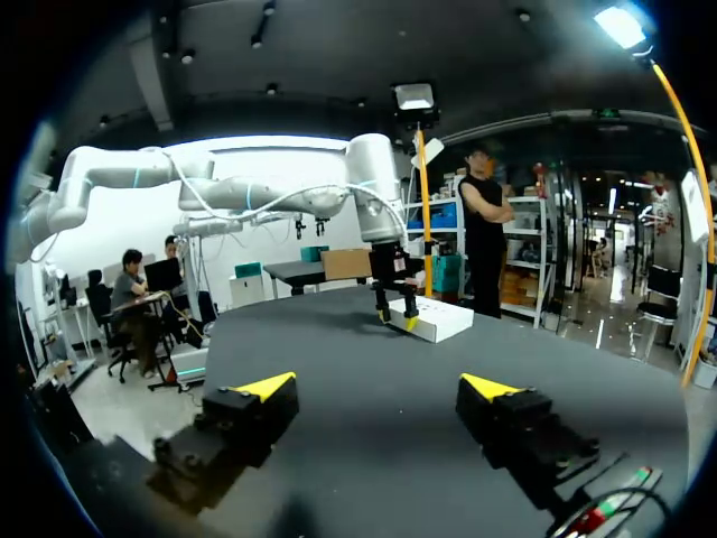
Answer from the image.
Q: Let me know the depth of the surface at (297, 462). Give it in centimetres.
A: Maybe 19.8 centimetres.
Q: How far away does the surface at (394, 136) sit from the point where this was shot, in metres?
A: 3.461 metres or so.
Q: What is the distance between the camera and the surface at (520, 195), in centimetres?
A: I'd say 211.0 centimetres.
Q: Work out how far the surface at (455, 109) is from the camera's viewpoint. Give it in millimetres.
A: I'd say 2350 millimetres.
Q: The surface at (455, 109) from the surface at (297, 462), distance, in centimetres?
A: ~355.7 centimetres
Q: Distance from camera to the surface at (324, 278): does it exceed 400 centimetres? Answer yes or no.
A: No
